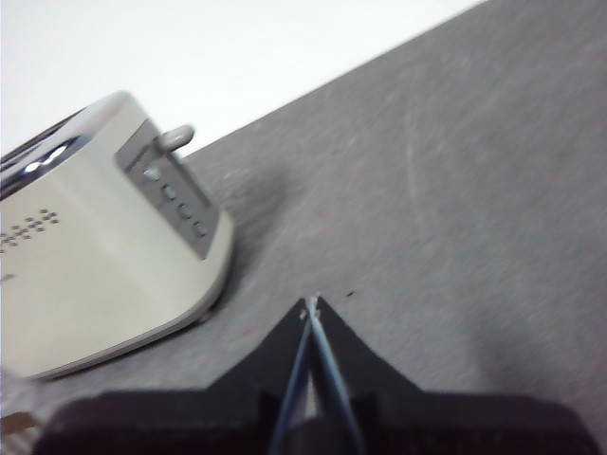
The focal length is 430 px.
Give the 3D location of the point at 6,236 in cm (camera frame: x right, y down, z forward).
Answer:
(-21.4, 0.7, 30.0)

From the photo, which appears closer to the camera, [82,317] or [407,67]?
[82,317]

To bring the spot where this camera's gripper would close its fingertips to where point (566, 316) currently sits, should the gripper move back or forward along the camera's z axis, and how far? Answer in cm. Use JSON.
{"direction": "forward", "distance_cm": 9.8}

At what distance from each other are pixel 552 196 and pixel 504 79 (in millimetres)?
203

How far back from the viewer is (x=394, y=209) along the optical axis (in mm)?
361

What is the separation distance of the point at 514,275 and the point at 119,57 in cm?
69.2

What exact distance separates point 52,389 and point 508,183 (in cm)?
44.7

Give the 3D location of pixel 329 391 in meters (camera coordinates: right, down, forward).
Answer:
(0.004, 0.036, 0.093)

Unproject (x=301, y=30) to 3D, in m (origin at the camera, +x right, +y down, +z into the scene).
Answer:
(-0.016, -0.309, 0.679)

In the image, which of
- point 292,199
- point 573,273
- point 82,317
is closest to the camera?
point 573,273

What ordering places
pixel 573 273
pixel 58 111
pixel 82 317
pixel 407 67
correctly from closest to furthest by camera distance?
pixel 573 273
pixel 82 317
pixel 407 67
pixel 58 111

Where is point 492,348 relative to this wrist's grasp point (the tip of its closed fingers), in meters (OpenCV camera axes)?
(0.095, 0.035, 0.104)

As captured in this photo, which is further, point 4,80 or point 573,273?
point 4,80

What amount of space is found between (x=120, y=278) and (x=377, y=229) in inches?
8.07

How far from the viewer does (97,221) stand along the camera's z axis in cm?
30.4

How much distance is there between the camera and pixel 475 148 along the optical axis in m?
0.371

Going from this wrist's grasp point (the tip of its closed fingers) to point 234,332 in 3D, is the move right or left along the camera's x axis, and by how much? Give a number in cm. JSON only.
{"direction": "left", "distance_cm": 6.2}

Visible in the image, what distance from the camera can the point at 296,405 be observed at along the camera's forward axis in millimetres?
95

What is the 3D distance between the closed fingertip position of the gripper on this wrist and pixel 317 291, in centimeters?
20.9

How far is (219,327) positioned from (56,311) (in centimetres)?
12.9

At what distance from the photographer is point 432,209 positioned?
338mm

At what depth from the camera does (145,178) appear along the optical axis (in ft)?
1.088

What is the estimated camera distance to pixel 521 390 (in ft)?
0.673

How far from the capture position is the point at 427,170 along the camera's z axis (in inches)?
15.05

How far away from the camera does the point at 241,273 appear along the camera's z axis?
406 mm

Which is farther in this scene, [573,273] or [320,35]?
[320,35]

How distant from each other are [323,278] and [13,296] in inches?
9.52
